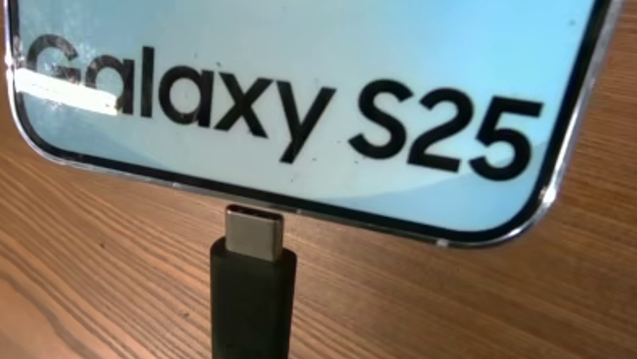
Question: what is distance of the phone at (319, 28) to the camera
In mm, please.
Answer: The z-distance from the camera to the phone at (319, 28) is 61 millimetres.

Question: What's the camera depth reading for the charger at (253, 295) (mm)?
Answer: The distance from the camera to the charger at (253, 295) comes out to 82 millimetres.

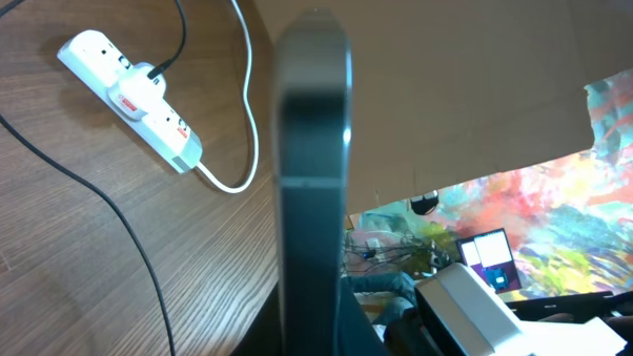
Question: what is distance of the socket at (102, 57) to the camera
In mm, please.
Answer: The z-distance from the camera to the socket at (102, 57) is 390 millimetres.

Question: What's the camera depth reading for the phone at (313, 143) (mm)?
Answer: The distance from the camera to the phone at (313, 143) comes out to 49 millimetres.

